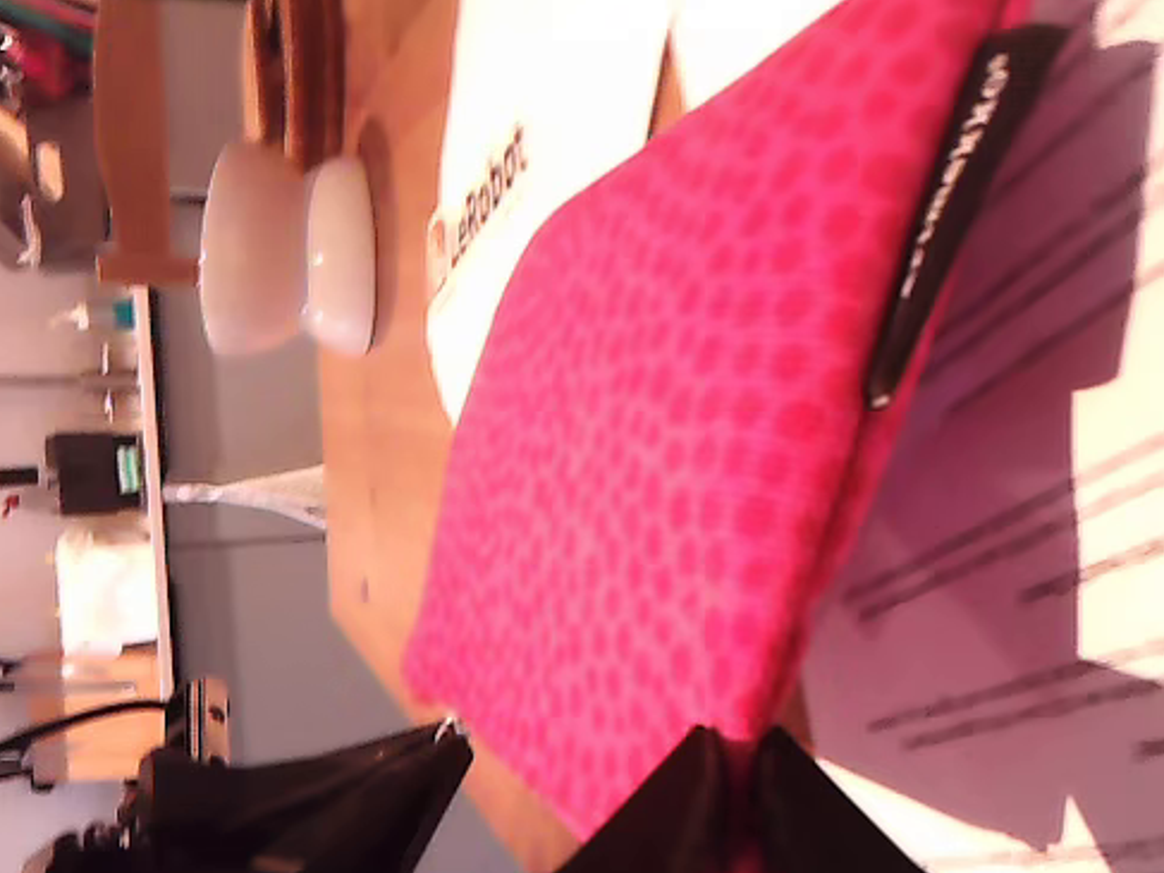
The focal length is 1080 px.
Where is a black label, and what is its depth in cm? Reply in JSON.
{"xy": [950, 204], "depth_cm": 12.8}
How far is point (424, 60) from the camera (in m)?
0.53
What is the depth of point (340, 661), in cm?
263.7
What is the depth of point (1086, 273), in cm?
15.3
